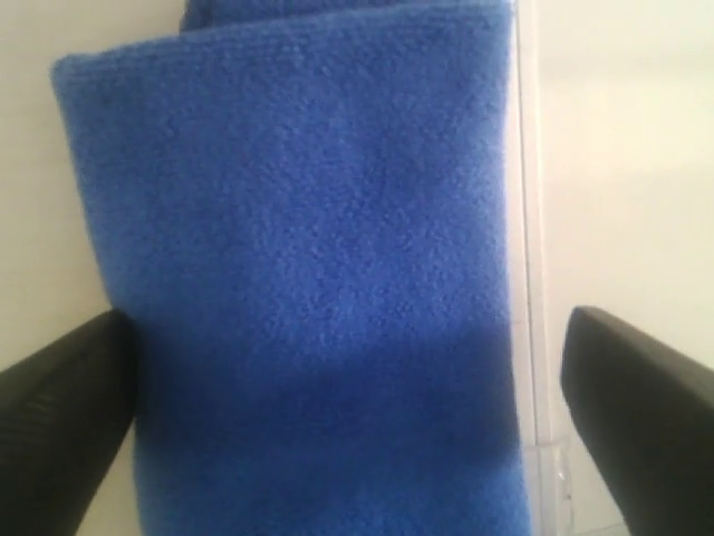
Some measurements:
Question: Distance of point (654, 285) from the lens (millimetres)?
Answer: 150

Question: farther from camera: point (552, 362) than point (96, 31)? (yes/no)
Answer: yes

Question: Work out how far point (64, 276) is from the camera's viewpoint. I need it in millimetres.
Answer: 127

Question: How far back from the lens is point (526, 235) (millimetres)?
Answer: 142

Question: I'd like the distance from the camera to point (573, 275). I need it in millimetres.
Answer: 145

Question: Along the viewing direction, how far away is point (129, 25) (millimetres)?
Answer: 125

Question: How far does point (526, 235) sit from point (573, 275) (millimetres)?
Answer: 18

